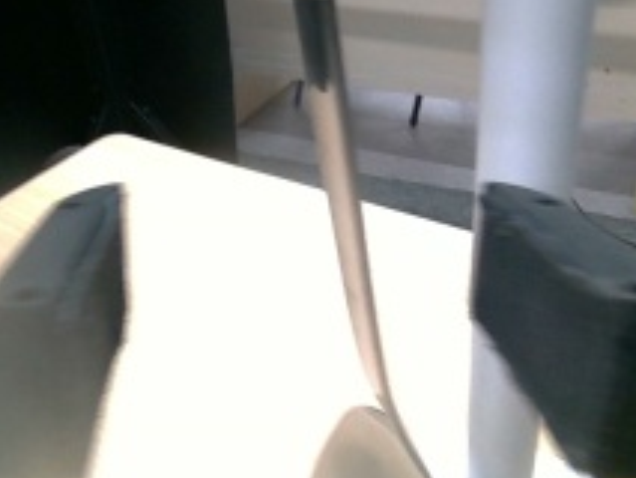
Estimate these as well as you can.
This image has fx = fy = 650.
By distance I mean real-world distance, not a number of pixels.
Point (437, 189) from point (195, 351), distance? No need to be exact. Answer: 1.31 m
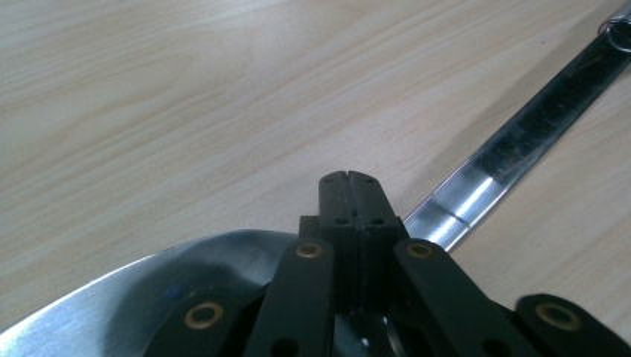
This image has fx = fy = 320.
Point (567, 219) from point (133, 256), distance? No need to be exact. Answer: 0.15 m
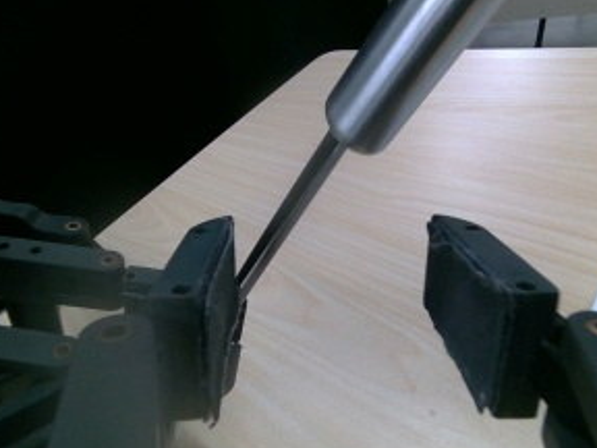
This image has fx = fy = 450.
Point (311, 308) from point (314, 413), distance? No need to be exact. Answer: 0.07 m
